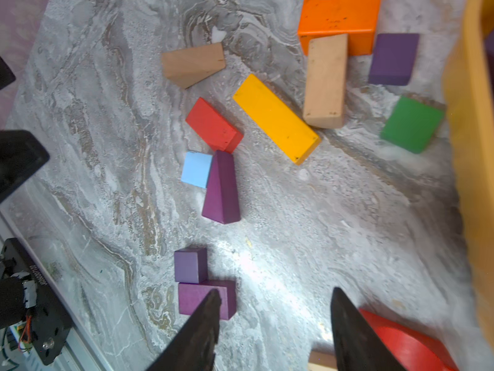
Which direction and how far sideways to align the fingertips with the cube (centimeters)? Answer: Right by 9.0 cm.
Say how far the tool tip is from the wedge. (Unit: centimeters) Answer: Around 11.0 cm.
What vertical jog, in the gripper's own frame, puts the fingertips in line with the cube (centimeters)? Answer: Up by 9.6 cm.
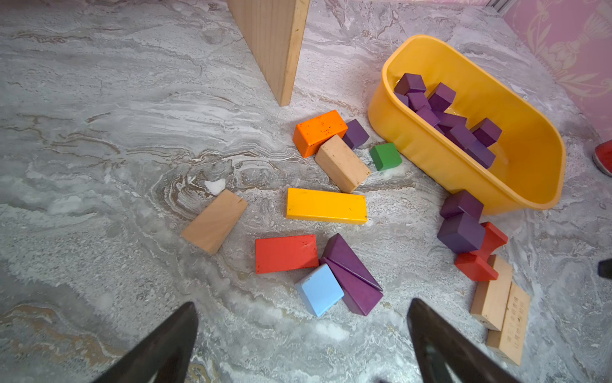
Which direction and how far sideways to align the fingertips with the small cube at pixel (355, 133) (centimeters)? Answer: Right by 6.8 cm.
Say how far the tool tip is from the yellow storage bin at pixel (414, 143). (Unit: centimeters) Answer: Around 24.2 cm.
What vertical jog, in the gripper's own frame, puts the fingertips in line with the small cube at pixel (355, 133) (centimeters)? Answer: Up by 2.1 cm.
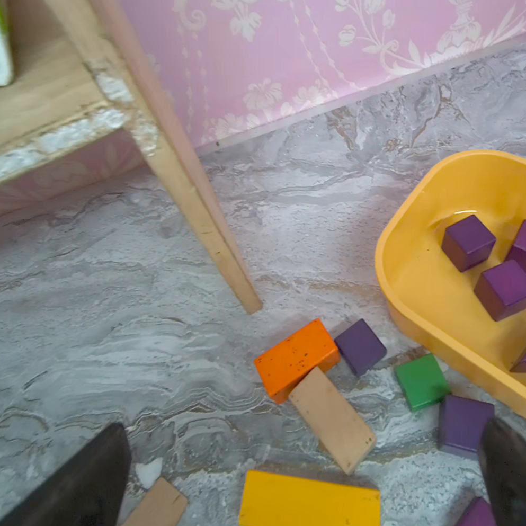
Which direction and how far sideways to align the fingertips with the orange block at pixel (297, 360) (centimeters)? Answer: Left by 0.6 cm.
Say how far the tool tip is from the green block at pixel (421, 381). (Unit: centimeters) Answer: Around 19.0 cm.
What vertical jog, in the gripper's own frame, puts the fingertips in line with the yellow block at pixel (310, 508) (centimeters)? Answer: Down by 16.2 cm.
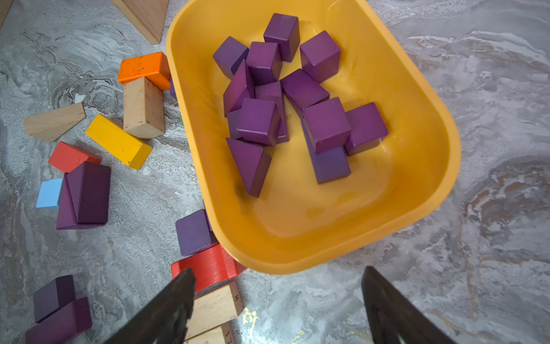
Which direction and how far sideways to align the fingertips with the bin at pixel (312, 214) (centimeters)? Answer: Right by 3.3 cm.
